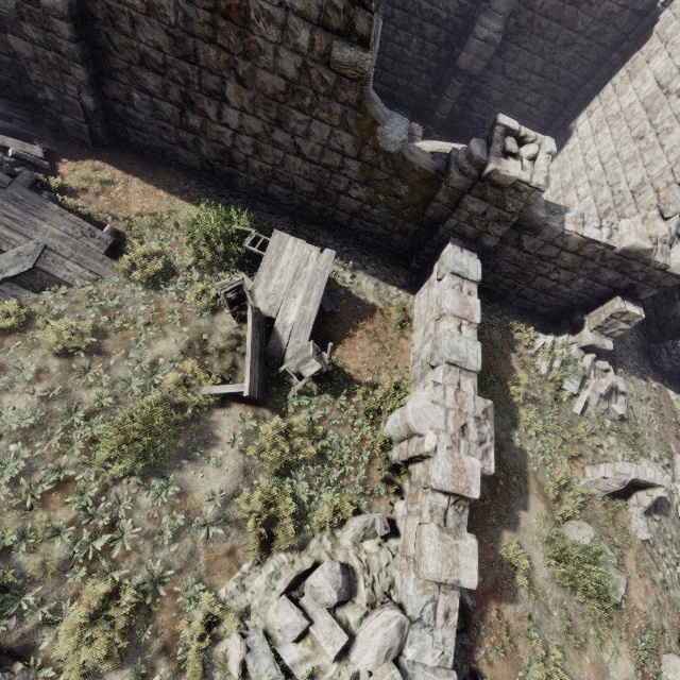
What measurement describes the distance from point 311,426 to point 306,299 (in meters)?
2.58

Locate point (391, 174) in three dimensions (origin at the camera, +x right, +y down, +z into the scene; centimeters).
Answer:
(115, -369, 760)

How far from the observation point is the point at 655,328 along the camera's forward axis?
12266 millimetres

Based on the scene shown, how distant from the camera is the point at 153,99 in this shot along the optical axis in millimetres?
7250

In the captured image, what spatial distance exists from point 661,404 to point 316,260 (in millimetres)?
11983

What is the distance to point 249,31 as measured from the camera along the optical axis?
5910mm

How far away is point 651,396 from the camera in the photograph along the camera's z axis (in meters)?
10.7

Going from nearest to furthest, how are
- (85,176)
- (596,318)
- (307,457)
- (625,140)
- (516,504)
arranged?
1. (307,457)
2. (516,504)
3. (85,176)
4. (596,318)
5. (625,140)

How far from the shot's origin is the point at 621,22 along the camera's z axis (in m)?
11.3

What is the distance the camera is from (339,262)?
872cm

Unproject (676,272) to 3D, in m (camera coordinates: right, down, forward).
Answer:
(7.96, -1.60, 8.05)

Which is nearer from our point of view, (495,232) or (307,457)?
(307,457)

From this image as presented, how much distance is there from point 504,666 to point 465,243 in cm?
804

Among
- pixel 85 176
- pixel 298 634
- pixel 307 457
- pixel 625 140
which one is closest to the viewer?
pixel 298 634

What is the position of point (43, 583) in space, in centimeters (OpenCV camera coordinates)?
(-375, 308, 429)

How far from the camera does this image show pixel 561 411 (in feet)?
28.8

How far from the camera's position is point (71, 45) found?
20.7 feet

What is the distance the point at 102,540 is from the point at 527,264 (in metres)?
10.3

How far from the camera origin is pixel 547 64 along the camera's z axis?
1262cm

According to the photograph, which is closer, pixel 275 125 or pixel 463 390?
pixel 463 390

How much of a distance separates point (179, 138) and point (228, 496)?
7.85m

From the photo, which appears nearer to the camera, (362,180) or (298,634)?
(298,634)

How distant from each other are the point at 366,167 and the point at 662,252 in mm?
7280
